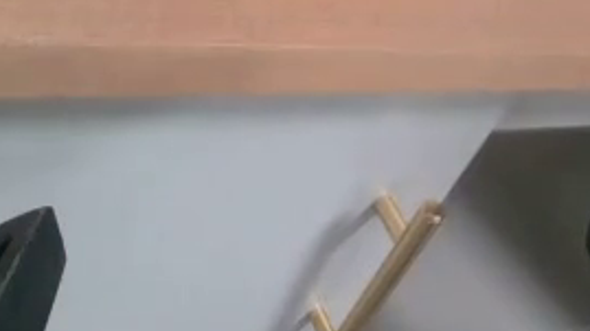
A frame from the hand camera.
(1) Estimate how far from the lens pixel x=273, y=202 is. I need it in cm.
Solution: About 30.3 centimeters.
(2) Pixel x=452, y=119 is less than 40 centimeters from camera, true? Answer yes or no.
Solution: Yes.
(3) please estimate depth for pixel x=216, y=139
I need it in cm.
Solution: About 26.3 centimeters.
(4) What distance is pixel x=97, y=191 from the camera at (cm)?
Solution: About 26.1 centimeters.
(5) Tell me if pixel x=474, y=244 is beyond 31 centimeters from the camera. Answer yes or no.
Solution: Yes.
